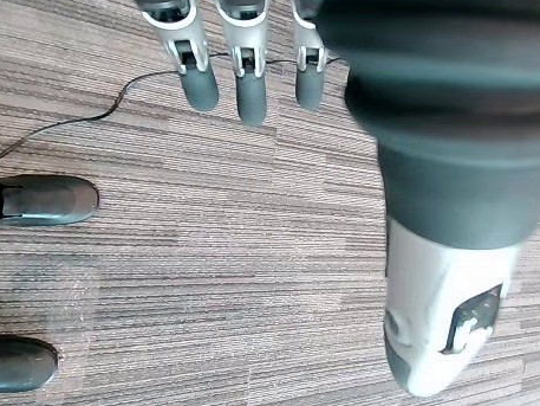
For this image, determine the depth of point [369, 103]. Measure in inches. Approximately 2.5 in.
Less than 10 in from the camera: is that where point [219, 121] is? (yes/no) No.
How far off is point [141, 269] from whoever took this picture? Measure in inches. Approximately 23.4 in.
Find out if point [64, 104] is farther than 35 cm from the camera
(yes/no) Yes.
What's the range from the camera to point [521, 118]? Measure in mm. Approximately 51 mm.
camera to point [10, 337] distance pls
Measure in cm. Approximately 54.8 cm.
